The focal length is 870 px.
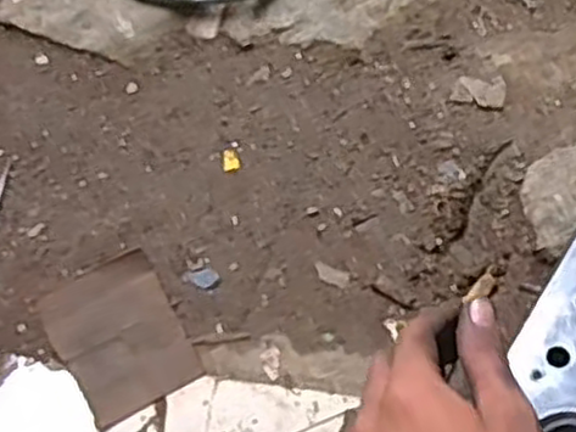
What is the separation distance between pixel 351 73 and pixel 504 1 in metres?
0.153

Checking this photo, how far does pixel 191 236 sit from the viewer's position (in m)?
0.617

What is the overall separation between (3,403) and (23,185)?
0.155 meters

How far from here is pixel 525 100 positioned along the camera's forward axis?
26.19 inches

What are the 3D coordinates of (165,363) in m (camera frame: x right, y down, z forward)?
(-0.078, 0.093, 0.572)

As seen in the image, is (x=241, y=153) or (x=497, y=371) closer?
(x=497, y=371)

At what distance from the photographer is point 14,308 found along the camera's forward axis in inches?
23.48

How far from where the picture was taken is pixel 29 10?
0.688 metres

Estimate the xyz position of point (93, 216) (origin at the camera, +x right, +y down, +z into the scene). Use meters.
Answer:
(-0.136, -0.001, 0.623)

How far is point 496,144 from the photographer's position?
0.648 meters

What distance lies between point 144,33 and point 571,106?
0.337 m

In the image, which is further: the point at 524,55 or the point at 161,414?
the point at 524,55

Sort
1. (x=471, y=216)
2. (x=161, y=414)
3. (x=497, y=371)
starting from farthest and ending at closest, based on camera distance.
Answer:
(x=471, y=216) → (x=161, y=414) → (x=497, y=371)

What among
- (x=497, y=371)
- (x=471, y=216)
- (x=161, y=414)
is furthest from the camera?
(x=471, y=216)

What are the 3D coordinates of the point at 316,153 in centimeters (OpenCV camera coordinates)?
(2.1, -4.7, 64.9)

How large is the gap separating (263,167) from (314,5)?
0.148 m

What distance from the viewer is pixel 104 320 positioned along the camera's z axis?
0.585 metres

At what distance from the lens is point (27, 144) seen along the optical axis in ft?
2.126

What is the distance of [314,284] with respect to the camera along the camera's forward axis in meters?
0.605

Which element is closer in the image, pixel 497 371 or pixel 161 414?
pixel 497 371

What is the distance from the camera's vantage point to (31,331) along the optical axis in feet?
1.931

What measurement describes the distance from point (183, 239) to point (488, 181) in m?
0.226

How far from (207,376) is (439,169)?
8.89 inches
